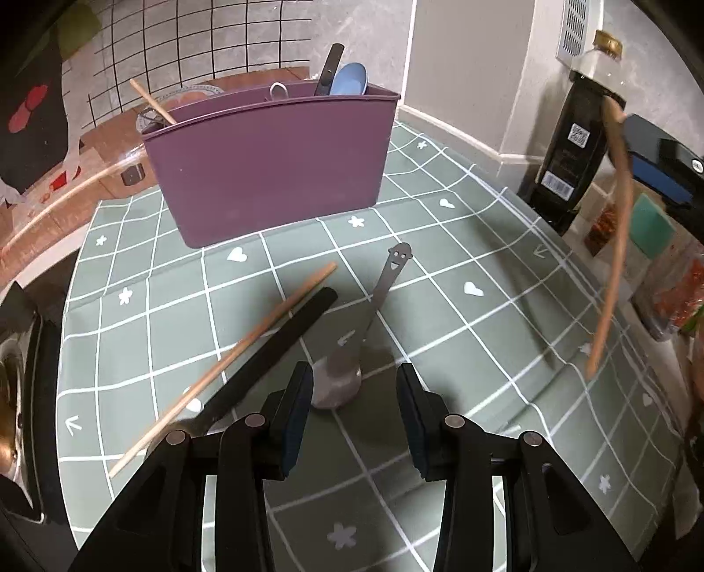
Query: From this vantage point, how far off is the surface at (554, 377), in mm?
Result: About 135 mm.
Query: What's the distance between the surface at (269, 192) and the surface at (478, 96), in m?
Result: Around 0.257 m, point to point.
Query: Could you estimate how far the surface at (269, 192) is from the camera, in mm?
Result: Depth: 180 mm.
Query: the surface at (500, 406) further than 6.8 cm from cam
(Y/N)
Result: Y
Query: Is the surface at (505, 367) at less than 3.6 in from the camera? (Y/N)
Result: N
